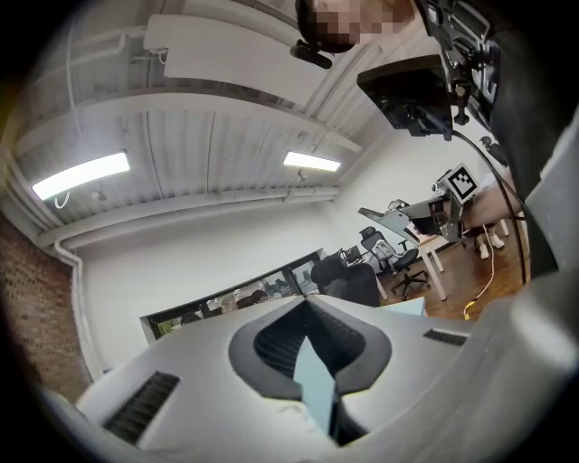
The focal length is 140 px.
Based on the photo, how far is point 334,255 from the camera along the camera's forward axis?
81.5cm

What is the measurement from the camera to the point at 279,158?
212.8 centimetres

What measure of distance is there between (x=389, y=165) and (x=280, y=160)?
2.156m

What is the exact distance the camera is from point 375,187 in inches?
98.50

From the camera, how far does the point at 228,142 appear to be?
4.812ft

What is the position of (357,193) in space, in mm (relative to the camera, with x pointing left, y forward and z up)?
(-1489, 2812, 807)

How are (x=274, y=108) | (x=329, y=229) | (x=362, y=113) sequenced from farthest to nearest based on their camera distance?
1. (x=329, y=229)
2. (x=362, y=113)
3. (x=274, y=108)

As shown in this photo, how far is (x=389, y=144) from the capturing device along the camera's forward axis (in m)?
2.132

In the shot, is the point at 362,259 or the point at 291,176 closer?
the point at 362,259

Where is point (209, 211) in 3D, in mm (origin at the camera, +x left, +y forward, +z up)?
(1133, 1723, 264)

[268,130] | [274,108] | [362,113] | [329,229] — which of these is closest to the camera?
[274,108]

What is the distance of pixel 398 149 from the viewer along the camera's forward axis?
6.657 feet

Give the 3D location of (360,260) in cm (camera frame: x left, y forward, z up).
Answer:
(-119.3, 216.4, -53.1)

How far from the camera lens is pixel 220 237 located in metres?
2.092

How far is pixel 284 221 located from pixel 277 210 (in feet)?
0.959

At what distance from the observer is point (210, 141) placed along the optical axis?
1329 millimetres

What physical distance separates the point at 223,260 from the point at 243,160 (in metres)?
1.560

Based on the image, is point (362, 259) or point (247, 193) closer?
point (247, 193)

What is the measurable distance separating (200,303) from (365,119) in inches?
164.19

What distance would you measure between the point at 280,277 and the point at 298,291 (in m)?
0.428

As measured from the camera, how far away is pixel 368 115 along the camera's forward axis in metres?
1.879

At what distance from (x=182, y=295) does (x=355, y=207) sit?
3541mm

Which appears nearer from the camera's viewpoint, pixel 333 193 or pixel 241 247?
pixel 241 247
